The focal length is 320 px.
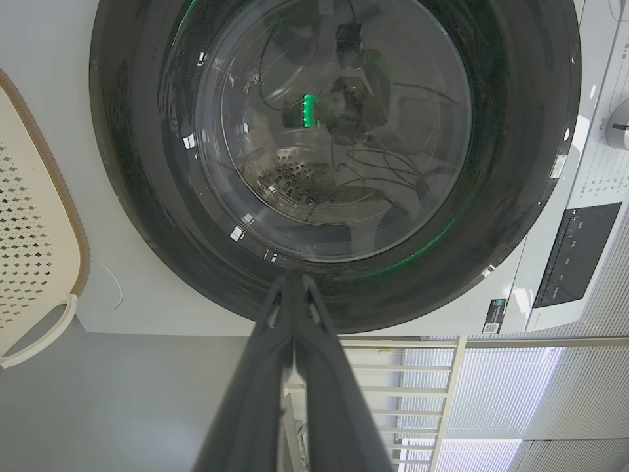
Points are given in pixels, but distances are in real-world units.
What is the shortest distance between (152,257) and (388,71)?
360 millimetres

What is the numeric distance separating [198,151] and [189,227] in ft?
0.27

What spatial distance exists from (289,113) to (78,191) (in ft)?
0.90

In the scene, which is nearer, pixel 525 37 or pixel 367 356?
pixel 525 37

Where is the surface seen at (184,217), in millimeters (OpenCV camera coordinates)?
(-141, -20, 339)

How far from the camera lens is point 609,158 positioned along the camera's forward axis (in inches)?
12.15

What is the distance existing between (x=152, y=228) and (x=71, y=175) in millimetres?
130

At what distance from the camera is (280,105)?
1.109 ft

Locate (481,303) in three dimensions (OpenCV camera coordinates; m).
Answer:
(0.210, 0.085, 0.409)

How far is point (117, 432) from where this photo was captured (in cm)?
59.5

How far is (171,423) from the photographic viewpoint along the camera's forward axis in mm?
792

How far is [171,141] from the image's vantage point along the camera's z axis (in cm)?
30.6

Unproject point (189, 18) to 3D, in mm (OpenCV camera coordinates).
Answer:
(-106, -185, 258)

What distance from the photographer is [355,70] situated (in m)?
0.32

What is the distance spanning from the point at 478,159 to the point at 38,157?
0.46 m

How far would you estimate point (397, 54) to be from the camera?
0.30m

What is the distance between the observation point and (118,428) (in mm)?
602

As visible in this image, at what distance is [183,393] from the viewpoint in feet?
2.79

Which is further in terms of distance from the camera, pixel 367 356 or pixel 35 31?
pixel 367 356

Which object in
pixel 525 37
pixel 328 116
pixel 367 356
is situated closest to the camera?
pixel 525 37

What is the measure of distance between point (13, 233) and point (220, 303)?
267 millimetres

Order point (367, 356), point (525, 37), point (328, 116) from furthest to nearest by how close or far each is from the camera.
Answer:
1. point (367, 356)
2. point (328, 116)
3. point (525, 37)

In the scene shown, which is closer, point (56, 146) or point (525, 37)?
point (525, 37)
